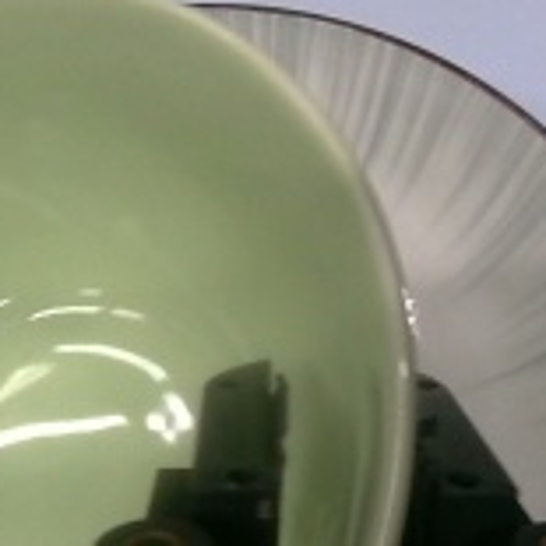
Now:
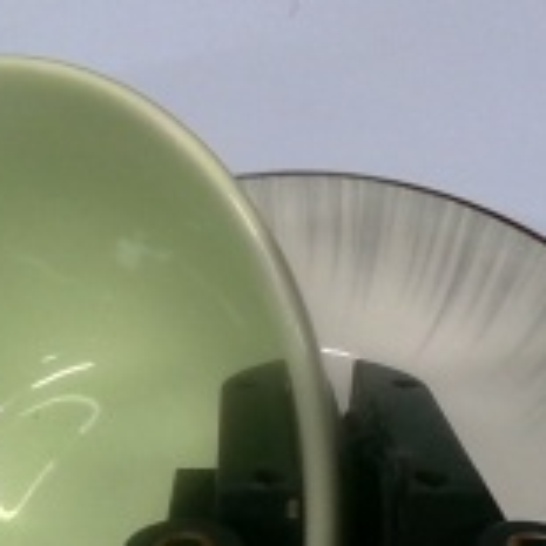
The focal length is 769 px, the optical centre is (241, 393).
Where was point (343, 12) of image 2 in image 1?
out of view
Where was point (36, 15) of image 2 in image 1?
out of view
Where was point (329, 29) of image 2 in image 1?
out of view
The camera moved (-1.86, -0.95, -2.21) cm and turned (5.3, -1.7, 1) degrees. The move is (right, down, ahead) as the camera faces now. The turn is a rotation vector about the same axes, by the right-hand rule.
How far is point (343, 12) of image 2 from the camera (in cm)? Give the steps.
In image 1: out of view, so can't triangulate
Depth ≈ 24.9 cm
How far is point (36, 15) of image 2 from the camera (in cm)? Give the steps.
In image 1: out of view, so can't triangulate
Depth ≈ 28.5 cm
